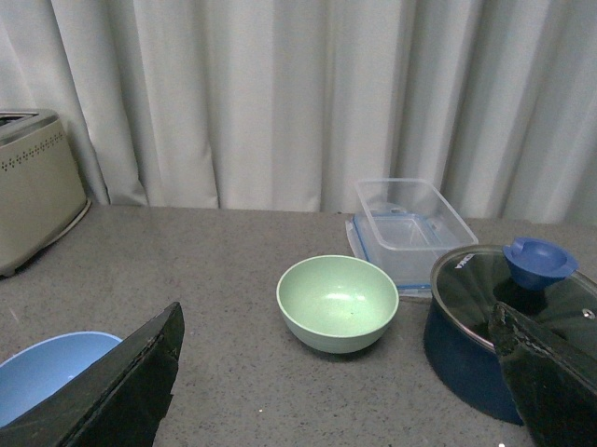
the blue bowl located at (44, 367) alignment move from the tool axis ... 10.2 inches to the left and 9.1 inches down
lateral and vertical fingertip move to the pot located at (454, 340) ... 5.3 inches to the right and 7.5 inches down
forward reach from the gripper tips to the pot located at (454, 340) ... 6.6 inches
lateral correction for the green bowl located at (337, 300) ... right
the blue bowl located at (44, 367) axial distance ahead of gripper ... 6.6 inches
forward reach from the gripper tips to the green bowl located at (337, 300) ... 11.4 inches
